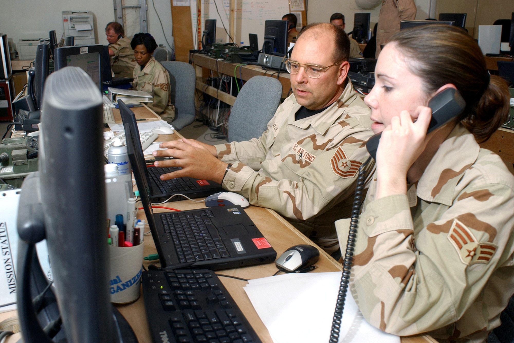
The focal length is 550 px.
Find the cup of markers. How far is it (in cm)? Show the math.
Position in the image: (126, 260)
Edges: (121, 216), (124, 303)
Size in pixels = sqrt((124 - 121)^2 + (303 - 216)^2) = 87 px
Actual size: about 14.2 cm
Distance = focal length * actual size / size in pixels = 550 * 14.2 / 87 = 89.8 cm
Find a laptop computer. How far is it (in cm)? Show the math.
Position in the image: (196, 226)
Edges: (118, 102), (250, 264)
Size in pixels = sqrt((250 - 118)^2 + (264 - 102)^2) = 209 px
Actual size: about 41.9 cm
Distance = focal length * actual size / size in pixels = 550 * 41.9 / 209 = 110.3 cm
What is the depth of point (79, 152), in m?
0.541
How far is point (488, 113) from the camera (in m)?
1.022
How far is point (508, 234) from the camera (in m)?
0.907
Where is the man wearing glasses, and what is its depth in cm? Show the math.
Position in the image: (295, 144)
Edges: (250, 202), (349, 44)
Size in pixels = sqrt((349 - 250)^2 + (202 - 44)^2) = 186 px
Actual size: about 49.9 cm
Distance = focal length * actual size / size in pixels = 550 * 49.9 / 186 = 147.6 cm
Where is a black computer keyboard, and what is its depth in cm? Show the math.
Position in the image: (194, 235)
Edges: (163, 213), (228, 256)
Size in pixels = sqrt((228 - 163)^2 + (256 - 213)^2) = 78 px
Actual size: about 16.0 cm
Distance = focal length * actual size / size in pixels = 550 * 16.0 / 78 = 112.8 cm
